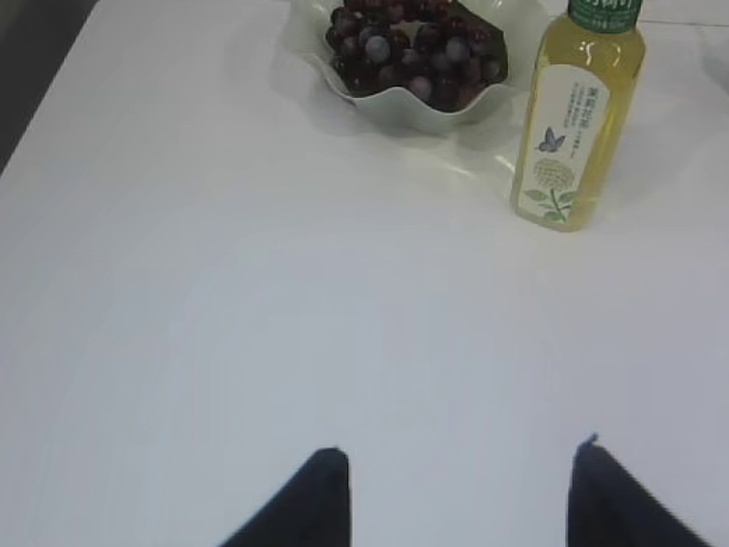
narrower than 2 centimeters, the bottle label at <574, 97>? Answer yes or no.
No.
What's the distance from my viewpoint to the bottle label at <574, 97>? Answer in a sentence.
The bottle label at <574, 97> is at a depth of 38.7 centimeters.
